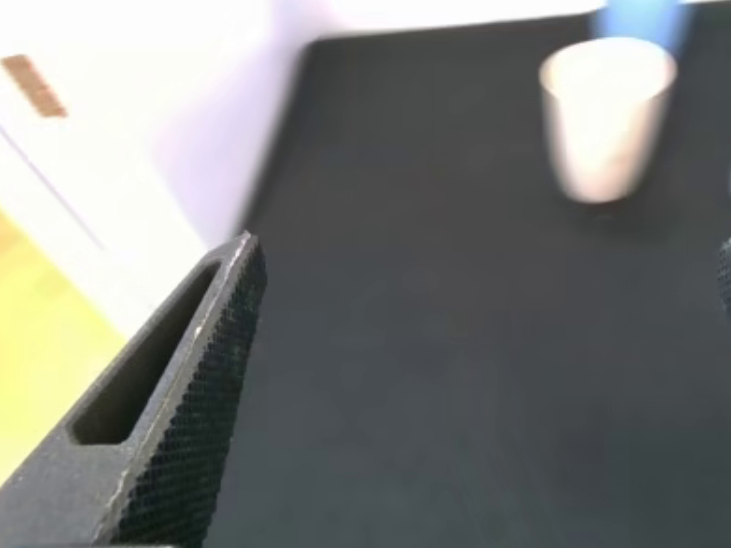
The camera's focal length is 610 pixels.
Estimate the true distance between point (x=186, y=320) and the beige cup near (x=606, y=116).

about 36.1 centimetres

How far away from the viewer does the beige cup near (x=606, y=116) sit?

about 39.3 centimetres

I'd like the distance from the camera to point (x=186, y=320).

about 11.0 centimetres

